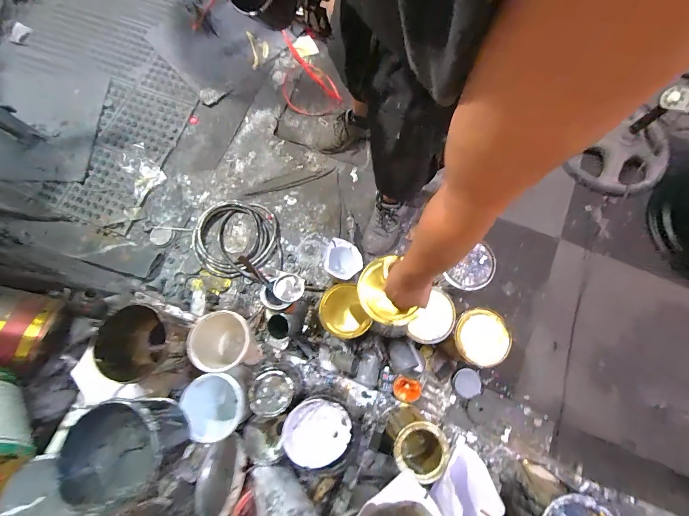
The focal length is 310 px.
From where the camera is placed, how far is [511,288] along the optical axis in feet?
3.79

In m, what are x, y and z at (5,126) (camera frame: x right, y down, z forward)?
(-1.690, -0.657, 1.539)

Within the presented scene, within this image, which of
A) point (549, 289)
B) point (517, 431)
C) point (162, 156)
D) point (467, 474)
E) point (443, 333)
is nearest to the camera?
point (467, 474)

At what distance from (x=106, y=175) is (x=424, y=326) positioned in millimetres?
1432

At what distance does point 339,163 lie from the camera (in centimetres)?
129.1

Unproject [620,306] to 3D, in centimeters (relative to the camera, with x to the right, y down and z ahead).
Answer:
(107.6, 19.0, 120.6)

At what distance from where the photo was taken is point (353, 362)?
1044 mm

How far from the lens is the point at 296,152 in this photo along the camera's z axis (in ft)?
4.31

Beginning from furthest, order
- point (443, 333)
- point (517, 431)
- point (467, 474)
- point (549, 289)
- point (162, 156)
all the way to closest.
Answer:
point (162, 156) > point (549, 289) > point (517, 431) > point (443, 333) > point (467, 474)

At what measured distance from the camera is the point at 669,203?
123.0 cm

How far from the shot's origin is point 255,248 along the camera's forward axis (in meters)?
1.20

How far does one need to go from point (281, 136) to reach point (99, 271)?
851 mm

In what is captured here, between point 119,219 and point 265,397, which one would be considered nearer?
point 265,397

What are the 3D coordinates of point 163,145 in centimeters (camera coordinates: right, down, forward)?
(-78.5, -48.8, 134.1)

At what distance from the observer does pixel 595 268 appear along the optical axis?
1.20 m

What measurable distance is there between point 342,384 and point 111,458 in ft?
1.07

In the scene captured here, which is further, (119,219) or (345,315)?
(119,219)

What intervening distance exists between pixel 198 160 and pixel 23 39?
1.17 meters

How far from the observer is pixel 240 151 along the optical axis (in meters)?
1.34

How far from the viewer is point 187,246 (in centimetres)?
125.2

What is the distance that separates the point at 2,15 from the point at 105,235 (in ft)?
4.45

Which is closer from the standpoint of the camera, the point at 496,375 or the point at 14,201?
the point at 496,375

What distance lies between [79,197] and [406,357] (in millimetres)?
1484
